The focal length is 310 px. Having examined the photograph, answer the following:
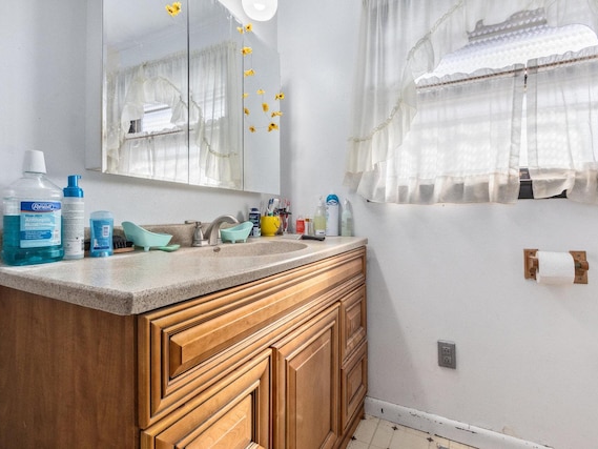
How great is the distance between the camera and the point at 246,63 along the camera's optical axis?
4.83 ft

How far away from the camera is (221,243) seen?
1.24 meters

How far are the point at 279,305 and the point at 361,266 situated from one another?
2.39 ft

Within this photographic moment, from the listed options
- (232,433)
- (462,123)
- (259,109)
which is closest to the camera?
(232,433)

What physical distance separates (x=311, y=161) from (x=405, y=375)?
3.79 ft

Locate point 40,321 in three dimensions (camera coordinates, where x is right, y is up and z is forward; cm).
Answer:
(-49, -18, 59)

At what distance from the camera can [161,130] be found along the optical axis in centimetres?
106

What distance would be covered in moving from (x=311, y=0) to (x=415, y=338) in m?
1.82

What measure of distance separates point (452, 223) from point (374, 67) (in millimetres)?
779

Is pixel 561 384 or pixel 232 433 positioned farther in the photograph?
pixel 561 384

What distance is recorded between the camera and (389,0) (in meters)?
1.37

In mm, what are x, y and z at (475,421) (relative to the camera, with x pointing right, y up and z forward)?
(756, -841, 1308)

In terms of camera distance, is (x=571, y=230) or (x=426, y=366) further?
(x=426, y=366)

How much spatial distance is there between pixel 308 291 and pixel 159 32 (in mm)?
986

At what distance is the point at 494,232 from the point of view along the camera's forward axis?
1263 mm

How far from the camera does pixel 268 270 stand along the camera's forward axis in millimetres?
723

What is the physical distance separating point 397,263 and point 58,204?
128cm

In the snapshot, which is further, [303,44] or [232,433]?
[303,44]

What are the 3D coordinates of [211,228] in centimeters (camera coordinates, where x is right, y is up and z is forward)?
(-33, -2, 117)

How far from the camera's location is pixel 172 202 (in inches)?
45.5

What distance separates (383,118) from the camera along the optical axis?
135 centimetres

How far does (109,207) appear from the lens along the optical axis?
3.09ft

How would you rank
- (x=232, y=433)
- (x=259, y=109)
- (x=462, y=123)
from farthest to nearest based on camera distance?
(x=259, y=109) → (x=462, y=123) → (x=232, y=433)
